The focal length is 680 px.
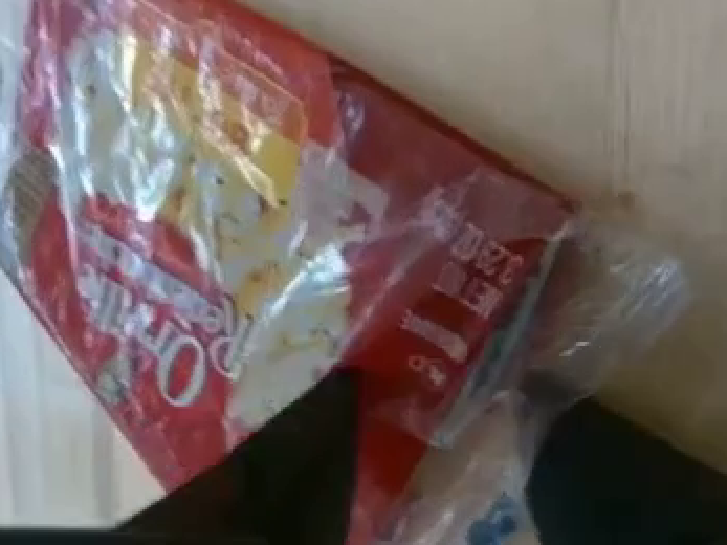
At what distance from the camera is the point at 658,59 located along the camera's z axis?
87 millimetres

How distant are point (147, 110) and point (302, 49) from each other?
0.040 meters

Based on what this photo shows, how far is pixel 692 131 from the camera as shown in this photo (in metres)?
0.085

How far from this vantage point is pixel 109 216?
0.143 meters

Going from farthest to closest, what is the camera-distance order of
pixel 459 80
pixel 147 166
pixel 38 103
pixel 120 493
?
pixel 120 493 → pixel 38 103 → pixel 147 166 → pixel 459 80

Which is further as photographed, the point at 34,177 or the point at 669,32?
the point at 34,177

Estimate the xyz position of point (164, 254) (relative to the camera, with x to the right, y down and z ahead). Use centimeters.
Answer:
(-3.8, -0.3, 13.2)

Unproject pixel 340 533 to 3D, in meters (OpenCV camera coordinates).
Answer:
(-0.003, 0.033, 0.085)

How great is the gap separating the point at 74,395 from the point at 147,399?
0.072m

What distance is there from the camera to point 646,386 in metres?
0.091

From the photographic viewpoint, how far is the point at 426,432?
9.6 centimetres

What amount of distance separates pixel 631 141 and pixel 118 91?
0.099 m

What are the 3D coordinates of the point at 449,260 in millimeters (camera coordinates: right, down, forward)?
(12, -2, 92)

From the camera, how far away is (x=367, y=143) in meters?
0.100

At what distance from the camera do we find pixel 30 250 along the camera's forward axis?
0.168 m

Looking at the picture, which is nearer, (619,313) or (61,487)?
(619,313)

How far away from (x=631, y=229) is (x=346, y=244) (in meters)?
0.041

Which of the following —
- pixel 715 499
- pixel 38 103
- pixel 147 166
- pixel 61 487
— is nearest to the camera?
pixel 715 499

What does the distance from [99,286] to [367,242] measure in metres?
0.075

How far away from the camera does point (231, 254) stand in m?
0.120

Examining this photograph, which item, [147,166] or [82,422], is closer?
[147,166]

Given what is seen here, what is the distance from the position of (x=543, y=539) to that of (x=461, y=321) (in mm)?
32

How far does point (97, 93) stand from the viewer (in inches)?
5.62
